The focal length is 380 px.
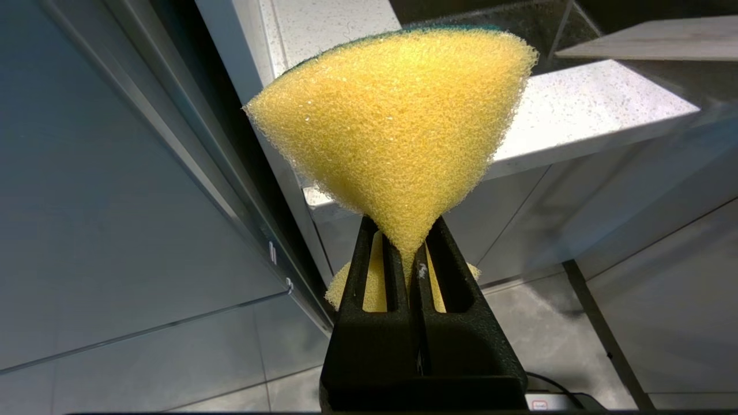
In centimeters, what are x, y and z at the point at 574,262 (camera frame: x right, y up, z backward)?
(60.8, -14.9, -112.1)

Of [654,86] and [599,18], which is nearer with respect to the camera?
[654,86]

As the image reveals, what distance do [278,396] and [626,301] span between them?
96.6cm

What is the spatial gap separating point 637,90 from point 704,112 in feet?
0.244

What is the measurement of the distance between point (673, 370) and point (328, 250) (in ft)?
2.954

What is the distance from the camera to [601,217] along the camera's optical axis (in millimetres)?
747

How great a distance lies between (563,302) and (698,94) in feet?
2.877

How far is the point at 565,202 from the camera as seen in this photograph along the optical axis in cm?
60.3

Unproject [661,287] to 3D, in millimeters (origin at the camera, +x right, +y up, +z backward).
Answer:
(640, -166, -825)

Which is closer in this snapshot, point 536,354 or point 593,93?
point 593,93

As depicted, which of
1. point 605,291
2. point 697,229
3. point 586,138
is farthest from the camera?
point 605,291

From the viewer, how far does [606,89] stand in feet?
1.442

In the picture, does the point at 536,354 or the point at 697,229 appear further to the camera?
the point at 536,354

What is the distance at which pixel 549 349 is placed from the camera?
3.641 feet

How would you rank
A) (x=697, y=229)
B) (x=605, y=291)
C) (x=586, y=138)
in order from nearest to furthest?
(x=586, y=138)
(x=697, y=229)
(x=605, y=291)

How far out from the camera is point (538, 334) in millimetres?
1132

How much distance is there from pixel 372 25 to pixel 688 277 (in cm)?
78.8

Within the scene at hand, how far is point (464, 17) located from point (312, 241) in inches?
24.72

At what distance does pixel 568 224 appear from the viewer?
2.393 feet

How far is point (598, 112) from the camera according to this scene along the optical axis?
1.393 ft

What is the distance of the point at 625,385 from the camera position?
1049 millimetres

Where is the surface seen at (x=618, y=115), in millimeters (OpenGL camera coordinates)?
(279, 110, -421)

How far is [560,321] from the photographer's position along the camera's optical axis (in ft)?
3.764
